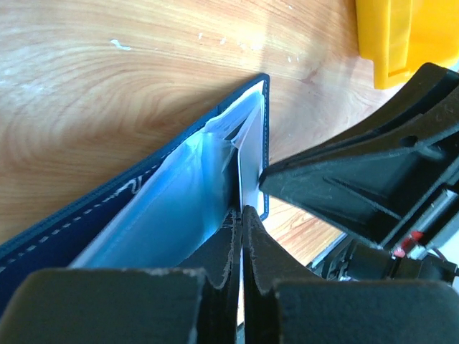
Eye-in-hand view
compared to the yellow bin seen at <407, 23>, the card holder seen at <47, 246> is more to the left in this shot.
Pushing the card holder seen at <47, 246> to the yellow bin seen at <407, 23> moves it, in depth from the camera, farther
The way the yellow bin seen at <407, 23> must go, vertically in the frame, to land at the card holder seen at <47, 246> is down.
